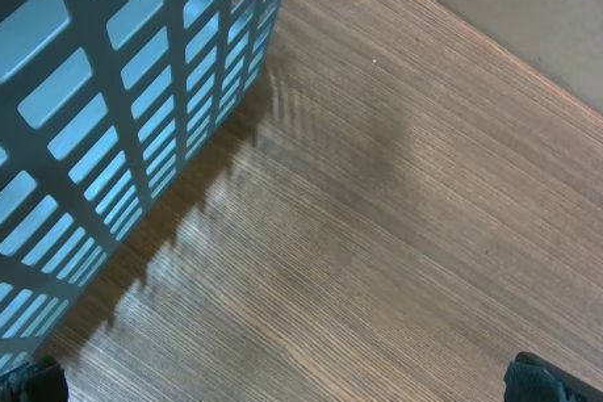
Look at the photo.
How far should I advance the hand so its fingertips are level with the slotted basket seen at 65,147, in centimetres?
7.4
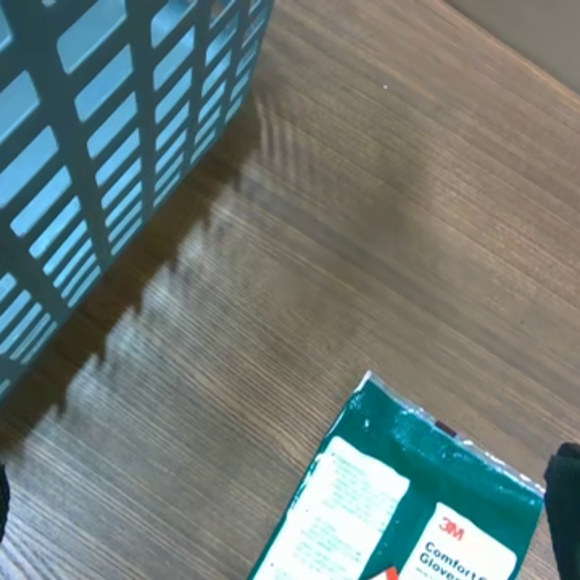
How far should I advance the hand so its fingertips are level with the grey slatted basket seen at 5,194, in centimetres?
7.6
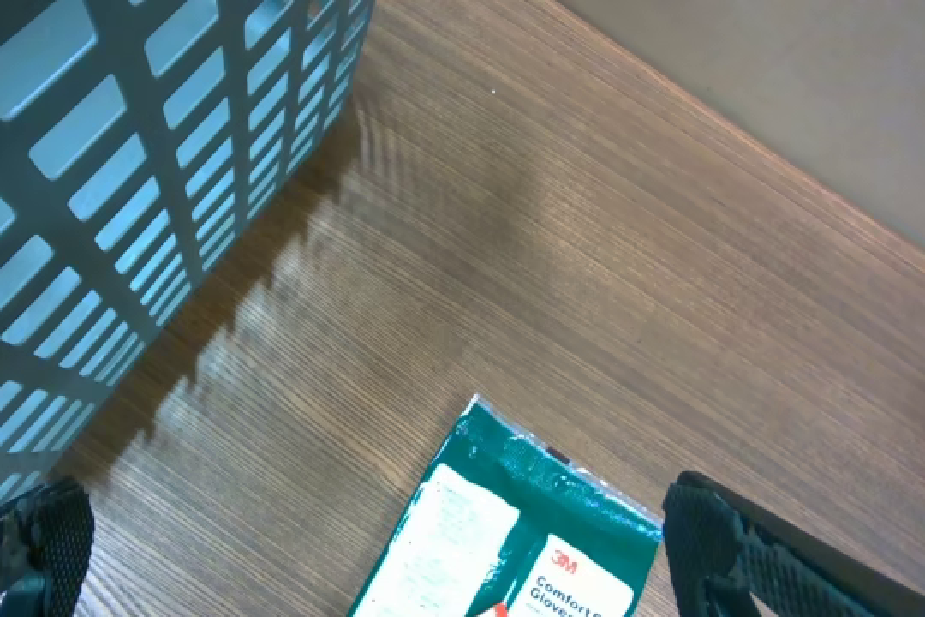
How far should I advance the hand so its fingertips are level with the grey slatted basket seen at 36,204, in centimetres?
5.7
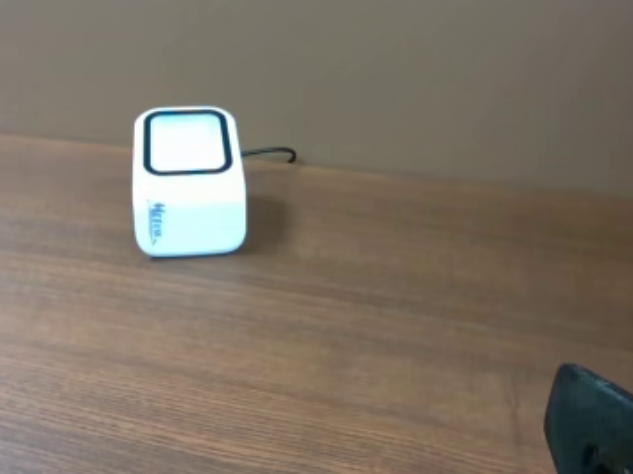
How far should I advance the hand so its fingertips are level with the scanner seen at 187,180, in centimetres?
35.0
